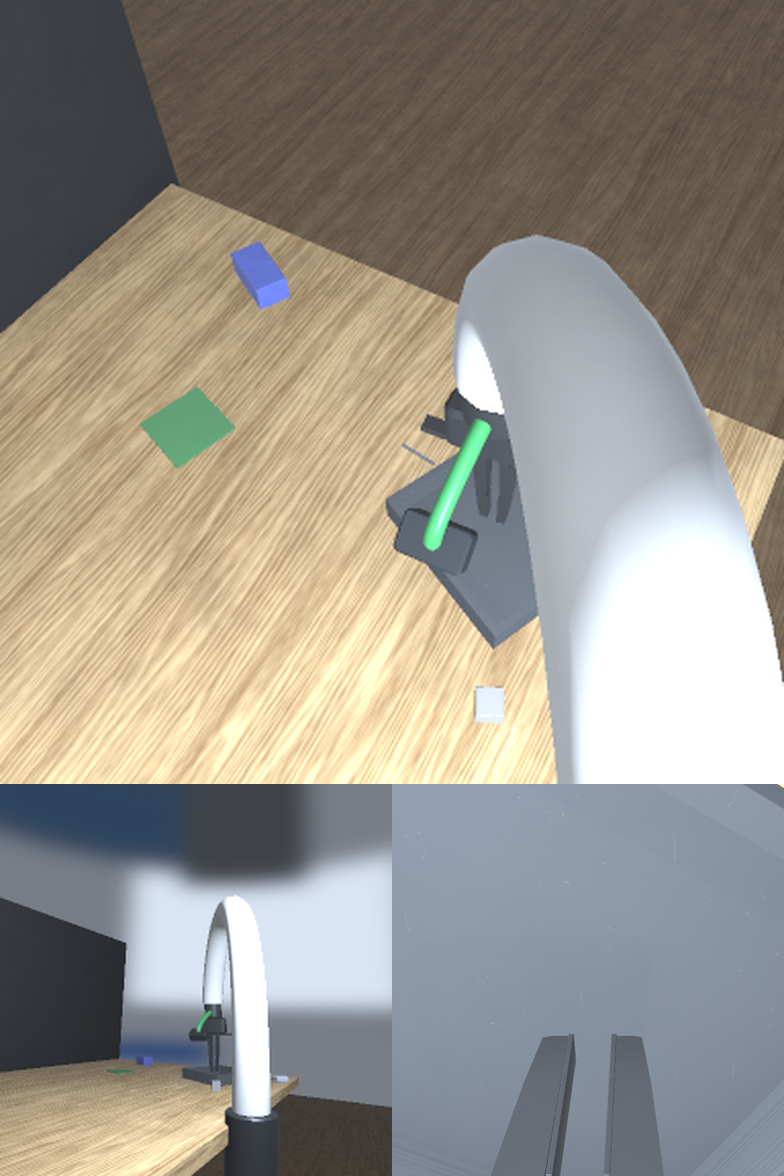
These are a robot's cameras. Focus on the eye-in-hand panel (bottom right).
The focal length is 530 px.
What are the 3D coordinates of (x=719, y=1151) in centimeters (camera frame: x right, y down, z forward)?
(4.4, 5.7, 17.4)

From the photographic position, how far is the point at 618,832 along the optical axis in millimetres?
122

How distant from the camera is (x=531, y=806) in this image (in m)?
0.121

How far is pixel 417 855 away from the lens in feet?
0.430

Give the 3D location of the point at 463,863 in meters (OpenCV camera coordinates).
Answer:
(-0.030, -0.028, 0.131)

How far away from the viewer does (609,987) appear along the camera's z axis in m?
0.146

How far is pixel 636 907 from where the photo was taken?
0.131 metres

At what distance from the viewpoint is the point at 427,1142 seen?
189 millimetres

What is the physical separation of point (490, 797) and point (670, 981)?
64mm

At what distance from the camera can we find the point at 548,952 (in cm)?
14.2

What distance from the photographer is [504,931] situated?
0.459 ft

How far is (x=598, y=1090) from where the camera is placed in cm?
16.7

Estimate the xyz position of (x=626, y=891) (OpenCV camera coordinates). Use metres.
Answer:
(0.010, -0.022, 0.129)
